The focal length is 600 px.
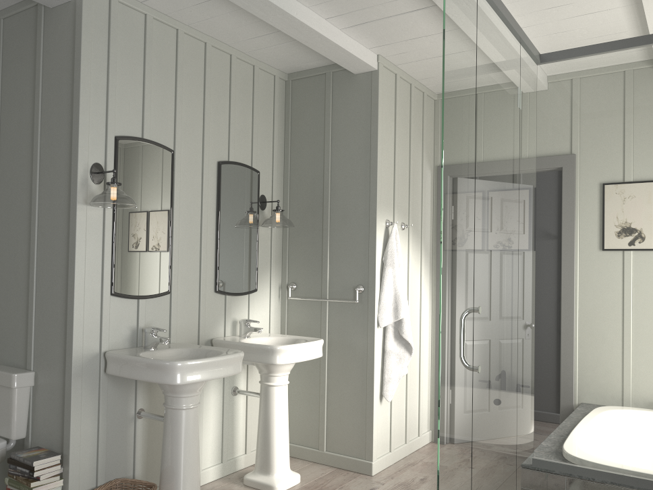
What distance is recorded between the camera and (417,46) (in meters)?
3.89

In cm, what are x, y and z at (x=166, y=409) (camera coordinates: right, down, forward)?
(-82, 84, 297)

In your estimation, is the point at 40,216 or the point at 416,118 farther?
the point at 416,118

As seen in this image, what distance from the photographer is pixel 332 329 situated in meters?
4.13

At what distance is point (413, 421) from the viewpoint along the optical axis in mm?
4514

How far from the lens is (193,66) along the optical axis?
11.8 ft

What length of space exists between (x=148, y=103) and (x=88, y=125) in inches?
17.2

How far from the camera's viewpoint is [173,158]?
3.41 metres

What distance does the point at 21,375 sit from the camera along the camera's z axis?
9.55 feet

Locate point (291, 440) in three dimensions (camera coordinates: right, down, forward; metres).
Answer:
(-0.26, 1.41, 4.26)

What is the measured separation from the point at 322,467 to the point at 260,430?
25.8 inches

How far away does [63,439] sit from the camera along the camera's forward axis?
9.36 feet

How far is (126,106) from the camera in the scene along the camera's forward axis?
10.3 ft

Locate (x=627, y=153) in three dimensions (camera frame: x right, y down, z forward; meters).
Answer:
(0.76, -0.23, 1.57)

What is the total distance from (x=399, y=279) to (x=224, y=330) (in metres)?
1.21

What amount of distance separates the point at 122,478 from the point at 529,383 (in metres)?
2.34

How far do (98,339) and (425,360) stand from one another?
104 inches

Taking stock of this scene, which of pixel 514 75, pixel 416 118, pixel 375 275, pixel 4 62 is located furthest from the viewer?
pixel 416 118

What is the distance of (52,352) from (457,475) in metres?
2.13

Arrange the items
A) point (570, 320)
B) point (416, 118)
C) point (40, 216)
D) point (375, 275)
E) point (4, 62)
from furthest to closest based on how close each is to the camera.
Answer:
point (416, 118)
point (375, 275)
point (4, 62)
point (40, 216)
point (570, 320)

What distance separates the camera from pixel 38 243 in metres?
3.03

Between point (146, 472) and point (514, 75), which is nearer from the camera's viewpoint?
point (514, 75)
